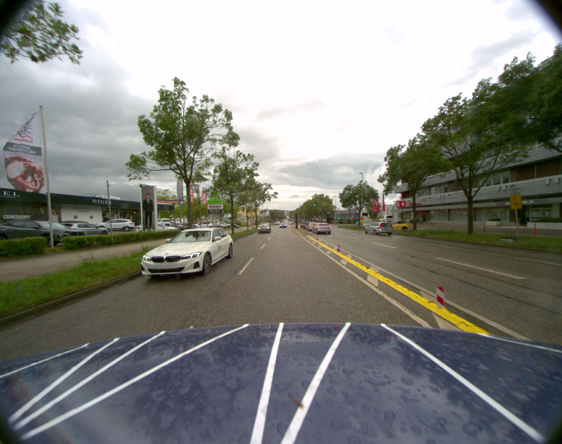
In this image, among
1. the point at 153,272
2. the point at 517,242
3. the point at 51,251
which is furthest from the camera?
the point at 517,242

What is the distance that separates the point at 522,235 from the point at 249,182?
69.9 ft

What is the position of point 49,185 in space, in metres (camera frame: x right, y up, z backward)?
(-11.77, 1.96, -9.98)

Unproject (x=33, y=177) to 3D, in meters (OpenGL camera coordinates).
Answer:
(-11.78, 2.21, -9.35)

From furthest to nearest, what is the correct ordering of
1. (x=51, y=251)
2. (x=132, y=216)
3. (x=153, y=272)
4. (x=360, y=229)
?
(x=132, y=216), (x=360, y=229), (x=51, y=251), (x=153, y=272)

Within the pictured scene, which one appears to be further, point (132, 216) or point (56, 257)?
point (132, 216)

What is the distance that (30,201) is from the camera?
1945cm

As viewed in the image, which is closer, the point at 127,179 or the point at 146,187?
the point at 127,179

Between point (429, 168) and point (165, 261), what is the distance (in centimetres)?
2280

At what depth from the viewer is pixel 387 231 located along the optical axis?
21.0m

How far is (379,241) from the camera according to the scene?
52.6 ft

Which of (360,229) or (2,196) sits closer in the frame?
(2,196)

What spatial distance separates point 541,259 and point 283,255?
38.1 feet

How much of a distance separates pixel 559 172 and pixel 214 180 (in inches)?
1448

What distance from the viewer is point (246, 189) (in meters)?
22.3

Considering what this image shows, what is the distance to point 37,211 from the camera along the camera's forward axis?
2123 centimetres

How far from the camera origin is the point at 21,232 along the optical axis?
36.5 ft

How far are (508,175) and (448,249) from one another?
2638 centimetres

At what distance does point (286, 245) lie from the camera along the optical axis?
14413 mm

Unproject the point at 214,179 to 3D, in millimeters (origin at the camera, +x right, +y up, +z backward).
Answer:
(-6750, 4434, -19618)

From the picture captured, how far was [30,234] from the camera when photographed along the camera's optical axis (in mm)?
11088

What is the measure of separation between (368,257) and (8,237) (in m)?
19.4

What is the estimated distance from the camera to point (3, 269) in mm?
7041
